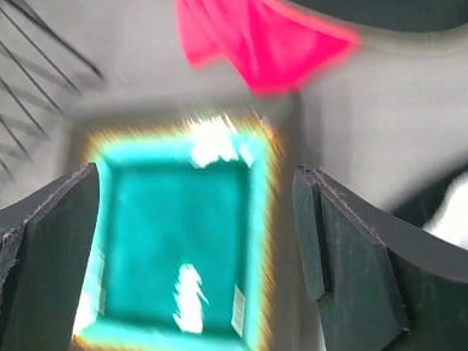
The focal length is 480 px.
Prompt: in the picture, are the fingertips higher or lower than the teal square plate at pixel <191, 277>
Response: higher

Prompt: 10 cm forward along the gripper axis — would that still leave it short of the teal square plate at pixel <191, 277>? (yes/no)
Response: no

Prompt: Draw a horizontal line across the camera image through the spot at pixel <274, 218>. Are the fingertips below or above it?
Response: above

